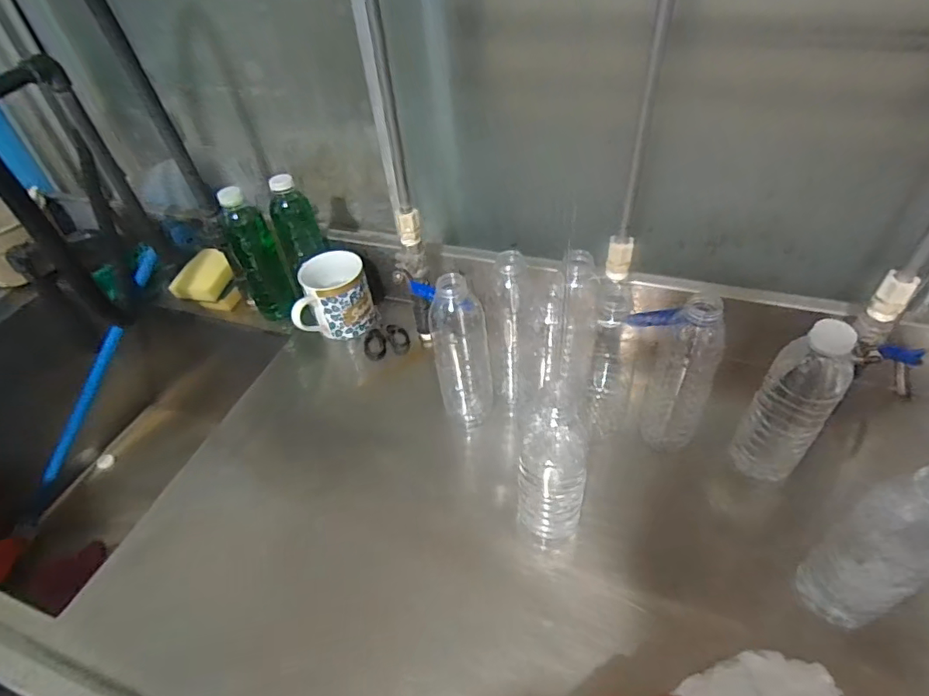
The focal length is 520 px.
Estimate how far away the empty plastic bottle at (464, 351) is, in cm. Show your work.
Edge pixels: (451, 272), (472, 428)
Actual size ≈ 18.1 cm
Apparent size = √((472 − 451)² + (428 − 272)²) = 157 px
Depth = focal length × actual size / apparent size = 520 × 18.1 / 157 = 59.9 cm
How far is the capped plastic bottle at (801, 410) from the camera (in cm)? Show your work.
Edge pixels: (846, 322), (744, 475)
Actual size ≈ 17.6 cm
Apparent size = √((846 − 744)² + (475 − 322)²) = 184 px
Depth = focal length × actual size / apparent size = 520 × 17.6 / 184 = 49.7 cm
